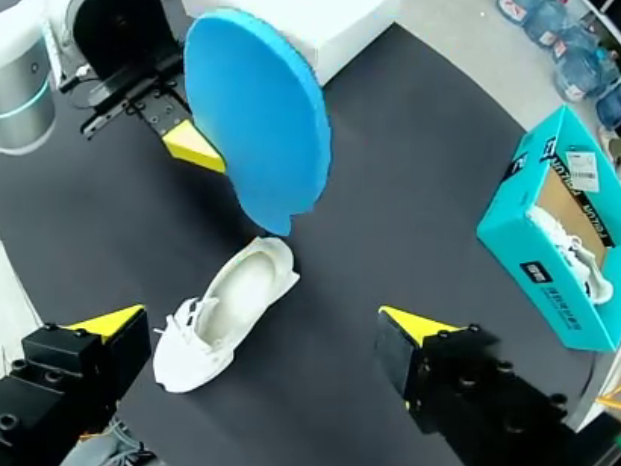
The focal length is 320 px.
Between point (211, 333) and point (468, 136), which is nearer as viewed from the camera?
point (211, 333)

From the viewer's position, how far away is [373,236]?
20.37 inches

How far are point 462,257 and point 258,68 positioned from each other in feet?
1.761

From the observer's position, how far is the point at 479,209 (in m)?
0.541

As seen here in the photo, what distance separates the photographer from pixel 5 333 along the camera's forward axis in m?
1.078

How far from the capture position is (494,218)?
489 mm

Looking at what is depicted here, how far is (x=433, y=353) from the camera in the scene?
7.9 centimetres

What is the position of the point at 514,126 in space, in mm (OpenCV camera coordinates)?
(469, -218, 582)

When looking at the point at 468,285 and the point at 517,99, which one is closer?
the point at 468,285

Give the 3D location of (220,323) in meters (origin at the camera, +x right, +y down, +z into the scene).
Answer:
(-0.113, 0.119, 0.391)

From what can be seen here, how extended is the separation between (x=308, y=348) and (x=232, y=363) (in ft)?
0.399

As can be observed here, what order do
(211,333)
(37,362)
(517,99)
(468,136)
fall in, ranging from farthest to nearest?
(517,99) > (468,136) > (211,333) > (37,362)

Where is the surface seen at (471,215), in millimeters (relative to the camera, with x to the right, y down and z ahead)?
(301, -24, 538)

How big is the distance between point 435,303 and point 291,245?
0.872ft

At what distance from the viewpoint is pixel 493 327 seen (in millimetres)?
511

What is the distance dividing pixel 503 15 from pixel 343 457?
271.1 cm

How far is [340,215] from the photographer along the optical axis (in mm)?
518

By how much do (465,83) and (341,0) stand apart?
335 mm

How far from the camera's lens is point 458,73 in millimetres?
589

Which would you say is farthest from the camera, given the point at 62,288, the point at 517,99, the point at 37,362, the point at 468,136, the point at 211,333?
the point at 517,99

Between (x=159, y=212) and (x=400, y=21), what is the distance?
1777 mm

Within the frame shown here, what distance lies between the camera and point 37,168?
0.482m

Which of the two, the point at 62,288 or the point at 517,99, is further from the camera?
the point at 517,99
